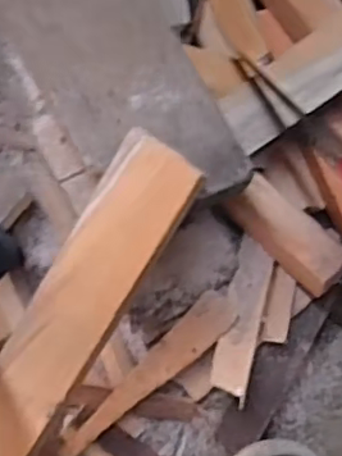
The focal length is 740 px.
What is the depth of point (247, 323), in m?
0.645
